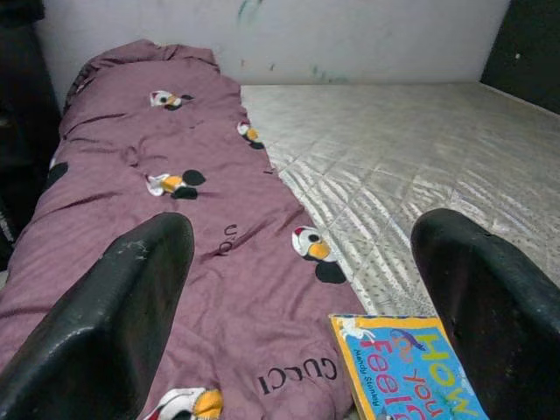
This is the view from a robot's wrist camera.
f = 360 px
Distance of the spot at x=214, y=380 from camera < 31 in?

yep

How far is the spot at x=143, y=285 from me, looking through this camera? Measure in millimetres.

69 mm

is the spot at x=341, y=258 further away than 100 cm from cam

nope

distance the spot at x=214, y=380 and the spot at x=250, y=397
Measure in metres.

0.066 m

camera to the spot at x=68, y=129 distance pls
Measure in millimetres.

894 mm

